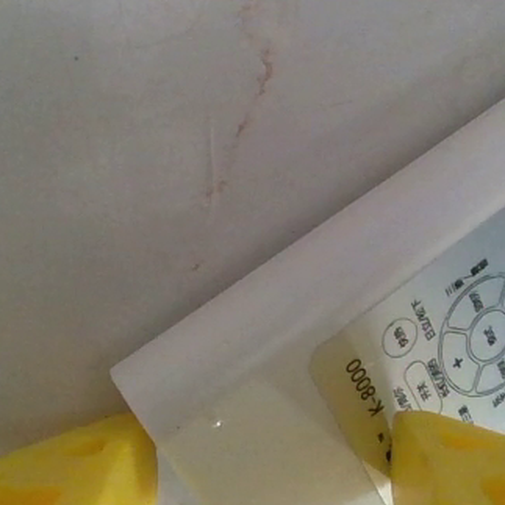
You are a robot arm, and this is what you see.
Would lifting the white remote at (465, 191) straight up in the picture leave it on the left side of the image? no
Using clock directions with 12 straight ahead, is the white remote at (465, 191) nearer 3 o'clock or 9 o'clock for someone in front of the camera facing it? 9 o'clock
